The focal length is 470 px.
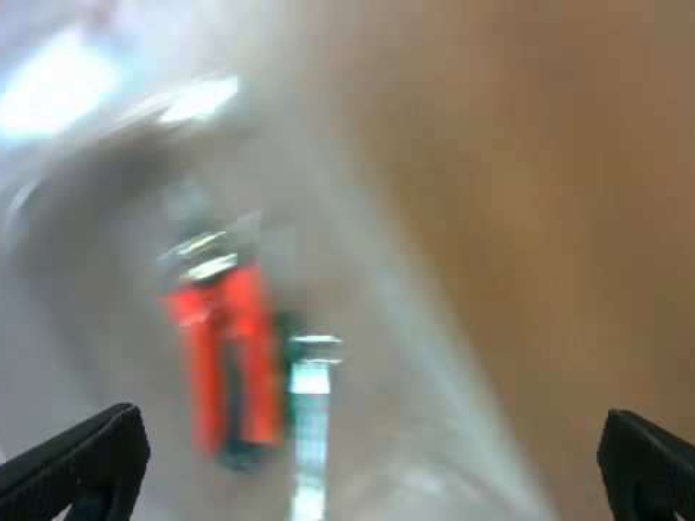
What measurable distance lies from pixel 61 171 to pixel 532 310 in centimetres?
32.7

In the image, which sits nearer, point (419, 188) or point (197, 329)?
point (197, 329)

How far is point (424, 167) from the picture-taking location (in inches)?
13.16

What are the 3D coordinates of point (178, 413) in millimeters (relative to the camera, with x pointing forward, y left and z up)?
(293, 103, -94)

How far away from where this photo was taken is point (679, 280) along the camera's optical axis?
14.46 inches

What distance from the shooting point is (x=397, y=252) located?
326mm

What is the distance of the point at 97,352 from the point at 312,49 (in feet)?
0.785

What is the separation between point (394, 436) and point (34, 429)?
0.217m

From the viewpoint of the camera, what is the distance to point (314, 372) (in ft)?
1.016

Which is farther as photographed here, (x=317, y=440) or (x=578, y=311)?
(x=578, y=311)

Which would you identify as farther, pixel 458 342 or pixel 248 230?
pixel 458 342

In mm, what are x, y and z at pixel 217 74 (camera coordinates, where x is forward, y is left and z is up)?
(312, 85, 122)

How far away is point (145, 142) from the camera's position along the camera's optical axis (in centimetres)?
30.1

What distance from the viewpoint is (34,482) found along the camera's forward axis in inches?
2.64

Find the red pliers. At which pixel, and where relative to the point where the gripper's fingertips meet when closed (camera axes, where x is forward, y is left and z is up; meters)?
[222,361], offset (0.200, 0.082, -0.028)

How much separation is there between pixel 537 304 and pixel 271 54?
26.0 cm

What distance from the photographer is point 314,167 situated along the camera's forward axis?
320mm

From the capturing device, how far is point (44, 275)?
0.285 meters
